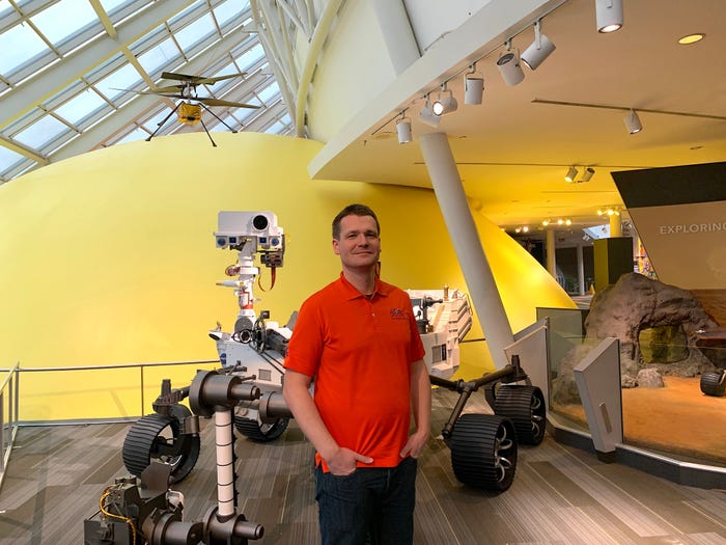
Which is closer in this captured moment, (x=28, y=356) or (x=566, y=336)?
(x=566, y=336)

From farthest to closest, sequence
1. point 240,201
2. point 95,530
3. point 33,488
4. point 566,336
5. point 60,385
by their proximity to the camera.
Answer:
point 240,201
point 60,385
point 566,336
point 33,488
point 95,530

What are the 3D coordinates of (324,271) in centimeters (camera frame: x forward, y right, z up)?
(907, -64, 2)

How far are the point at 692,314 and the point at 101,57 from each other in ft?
47.1

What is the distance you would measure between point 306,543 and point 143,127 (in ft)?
62.9

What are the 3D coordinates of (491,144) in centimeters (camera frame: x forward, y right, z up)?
(727, 168, 168)

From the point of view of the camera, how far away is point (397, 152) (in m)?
7.77

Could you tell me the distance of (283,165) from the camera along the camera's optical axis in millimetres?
10125

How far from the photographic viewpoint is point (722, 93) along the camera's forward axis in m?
5.40

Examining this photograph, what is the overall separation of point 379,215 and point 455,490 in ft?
21.1

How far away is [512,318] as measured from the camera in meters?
10.4

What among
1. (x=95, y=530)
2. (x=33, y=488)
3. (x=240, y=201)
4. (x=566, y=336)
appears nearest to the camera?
(x=95, y=530)

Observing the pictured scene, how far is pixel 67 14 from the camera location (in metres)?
13.3

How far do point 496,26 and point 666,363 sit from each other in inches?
132

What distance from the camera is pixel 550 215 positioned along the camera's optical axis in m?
17.9

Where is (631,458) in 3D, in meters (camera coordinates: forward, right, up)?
(4.82, 2.34, -1.62)

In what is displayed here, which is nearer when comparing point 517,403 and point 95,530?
point 95,530

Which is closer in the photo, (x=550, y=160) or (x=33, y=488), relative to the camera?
(x=33, y=488)

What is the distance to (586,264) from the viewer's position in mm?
36625

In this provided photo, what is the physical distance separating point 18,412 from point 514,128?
6888 millimetres

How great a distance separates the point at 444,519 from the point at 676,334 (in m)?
6.47

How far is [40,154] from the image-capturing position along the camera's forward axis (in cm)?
1711

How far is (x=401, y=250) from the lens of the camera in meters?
9.87
